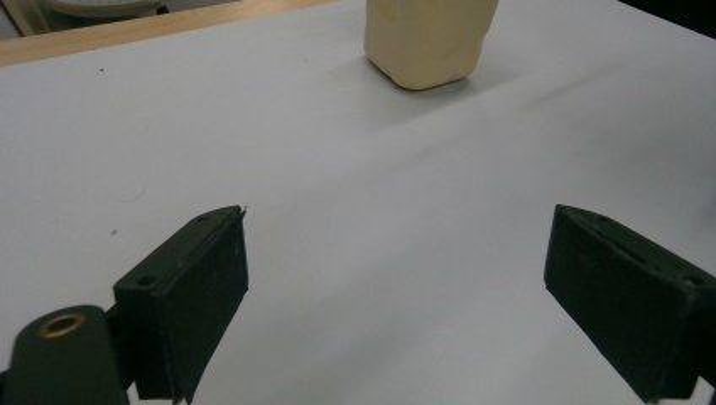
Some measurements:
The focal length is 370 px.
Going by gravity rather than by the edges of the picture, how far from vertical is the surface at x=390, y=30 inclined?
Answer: 3°
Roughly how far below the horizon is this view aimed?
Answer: 49°
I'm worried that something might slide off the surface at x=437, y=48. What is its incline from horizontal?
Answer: 87°
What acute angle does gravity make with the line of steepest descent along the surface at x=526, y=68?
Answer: 90°
